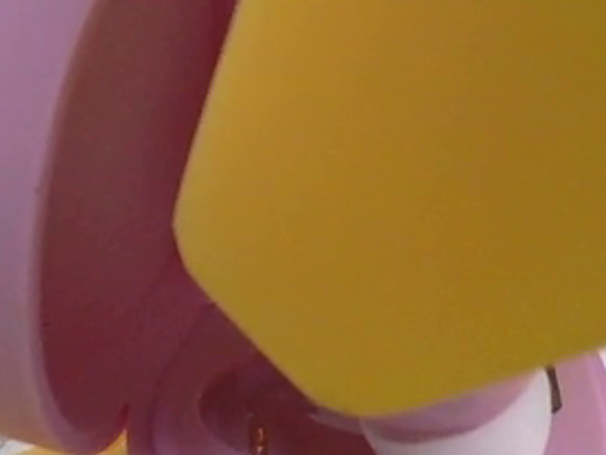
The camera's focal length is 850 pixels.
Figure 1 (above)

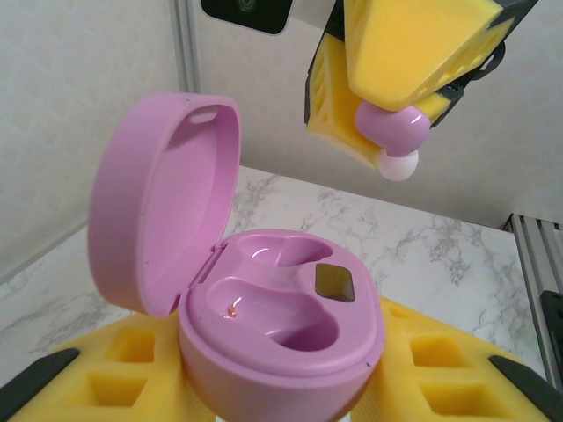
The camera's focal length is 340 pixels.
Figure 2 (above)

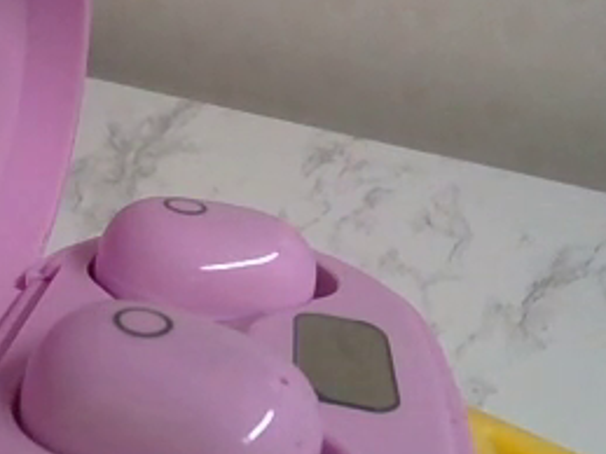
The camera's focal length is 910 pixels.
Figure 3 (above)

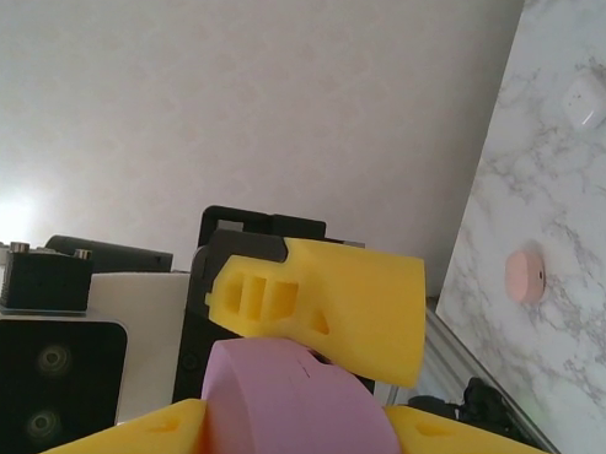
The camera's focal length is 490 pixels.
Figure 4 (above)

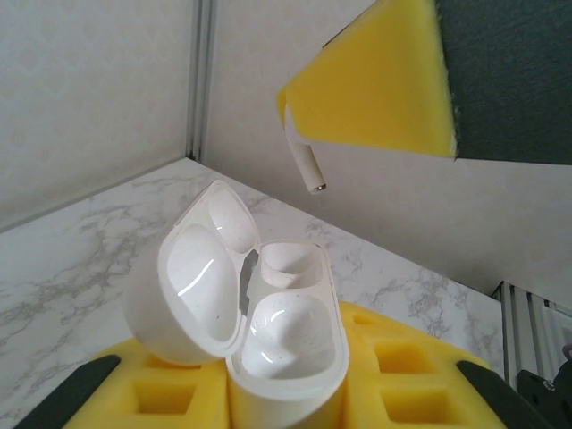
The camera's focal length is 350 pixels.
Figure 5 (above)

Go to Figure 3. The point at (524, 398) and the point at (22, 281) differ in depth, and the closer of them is the point at (22, 281).
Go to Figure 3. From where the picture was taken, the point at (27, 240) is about 8.8 cm away.
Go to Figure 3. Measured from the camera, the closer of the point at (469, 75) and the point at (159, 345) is the point at (159, 345).
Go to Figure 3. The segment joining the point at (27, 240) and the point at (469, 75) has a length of 65.8 cm.
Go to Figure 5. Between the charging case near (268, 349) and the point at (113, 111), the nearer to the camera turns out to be the charging case near (268, 349).
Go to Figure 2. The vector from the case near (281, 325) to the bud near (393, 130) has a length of 6.0 cm.
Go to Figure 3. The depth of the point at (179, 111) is 71.2 cm.
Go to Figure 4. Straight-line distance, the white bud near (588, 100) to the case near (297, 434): 53.0 cm.
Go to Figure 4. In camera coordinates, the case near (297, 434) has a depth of 6.9 cm.
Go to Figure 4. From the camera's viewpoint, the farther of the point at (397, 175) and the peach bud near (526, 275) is the point at (397, 175).
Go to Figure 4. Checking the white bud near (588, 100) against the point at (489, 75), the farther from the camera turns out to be the point at (489, 75).
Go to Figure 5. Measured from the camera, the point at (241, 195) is 69.4 cm away.
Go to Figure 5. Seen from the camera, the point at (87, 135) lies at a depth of 59.7 cm.
